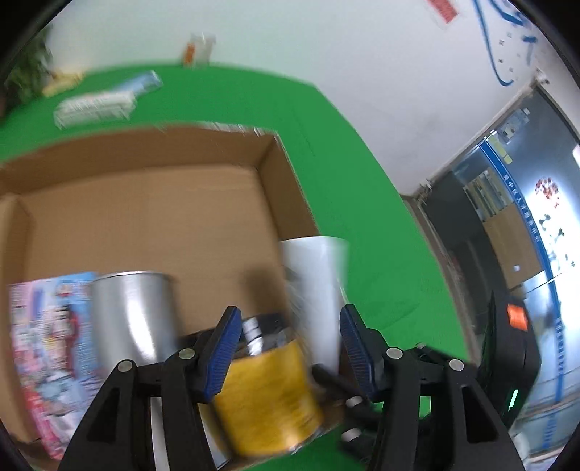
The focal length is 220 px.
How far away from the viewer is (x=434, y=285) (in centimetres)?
44.1

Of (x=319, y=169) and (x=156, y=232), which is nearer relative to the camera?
(x=156, y=232)

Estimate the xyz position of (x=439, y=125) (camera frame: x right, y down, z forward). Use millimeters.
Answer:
(1088, -915, 1156)

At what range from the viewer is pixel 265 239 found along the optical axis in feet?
0.957

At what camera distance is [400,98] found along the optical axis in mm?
865

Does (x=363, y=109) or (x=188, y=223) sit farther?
(x=363, y=109)

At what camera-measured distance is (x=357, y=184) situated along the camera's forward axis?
467 millimetres

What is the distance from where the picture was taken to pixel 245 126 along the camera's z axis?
0.400m

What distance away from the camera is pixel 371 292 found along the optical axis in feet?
1.117

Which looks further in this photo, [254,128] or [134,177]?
[254,128]

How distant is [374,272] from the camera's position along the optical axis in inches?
14.34

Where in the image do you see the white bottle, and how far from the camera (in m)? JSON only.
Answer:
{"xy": [319, 290], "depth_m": 0.184}

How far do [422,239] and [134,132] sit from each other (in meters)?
0.629

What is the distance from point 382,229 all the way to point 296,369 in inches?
13.95

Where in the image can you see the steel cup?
(134, 315)

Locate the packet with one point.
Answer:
(51, 348)

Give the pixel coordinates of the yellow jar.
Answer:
(268, 391)

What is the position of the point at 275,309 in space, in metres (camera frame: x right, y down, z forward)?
(-0.017, 0.069, 0.256)

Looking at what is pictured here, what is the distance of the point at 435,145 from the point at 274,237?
1834 mm

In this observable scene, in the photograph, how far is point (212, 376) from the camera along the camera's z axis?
0.068 m

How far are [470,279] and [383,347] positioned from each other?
8.510ft
